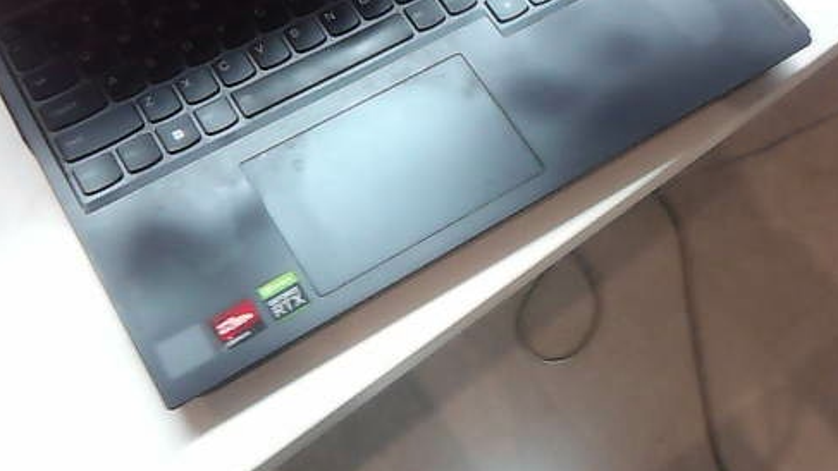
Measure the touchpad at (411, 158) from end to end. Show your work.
Real size ≈ 11.8 cm
Edges: (281, 231), (499, 109)
Size in the image = √((499 - 281)² + (231 - 109)²) = 250 px
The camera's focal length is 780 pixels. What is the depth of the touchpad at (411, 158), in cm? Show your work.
Depth = focal length × real size / size in the image = 780 × 11.8 / 250 = 36.8 cm
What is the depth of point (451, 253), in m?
0.356
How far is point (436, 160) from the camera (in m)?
0.364
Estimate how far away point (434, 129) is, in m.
0.369
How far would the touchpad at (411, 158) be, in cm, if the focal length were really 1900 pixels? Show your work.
Depth = focal length × real size / size in the image = 1900 × 11.8 / 250 = 89.7 cm
